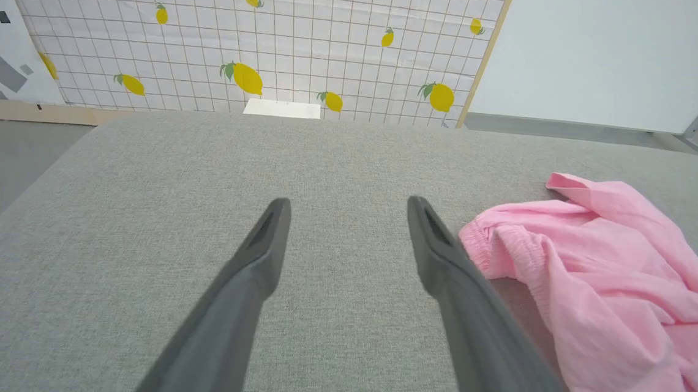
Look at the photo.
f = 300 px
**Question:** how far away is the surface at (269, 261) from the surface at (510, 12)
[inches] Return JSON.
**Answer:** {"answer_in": 43.0}

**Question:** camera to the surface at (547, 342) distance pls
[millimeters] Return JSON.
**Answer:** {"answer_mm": 213}

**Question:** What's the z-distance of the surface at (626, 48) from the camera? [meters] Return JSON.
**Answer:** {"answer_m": 0.971}

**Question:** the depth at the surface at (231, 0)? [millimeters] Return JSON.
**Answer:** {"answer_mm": 677}

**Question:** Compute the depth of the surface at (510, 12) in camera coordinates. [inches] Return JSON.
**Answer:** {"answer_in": 34.5}

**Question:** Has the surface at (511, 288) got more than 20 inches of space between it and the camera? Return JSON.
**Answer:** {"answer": false}

